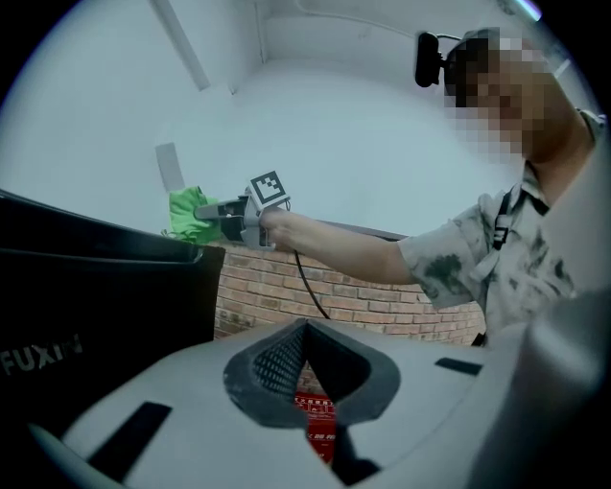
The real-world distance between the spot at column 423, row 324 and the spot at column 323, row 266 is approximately 27 inches.
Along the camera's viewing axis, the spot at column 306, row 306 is 26 inches out.
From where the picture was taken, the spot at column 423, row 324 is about 25 inches away.
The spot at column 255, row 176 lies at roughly 10 inches from the camera.
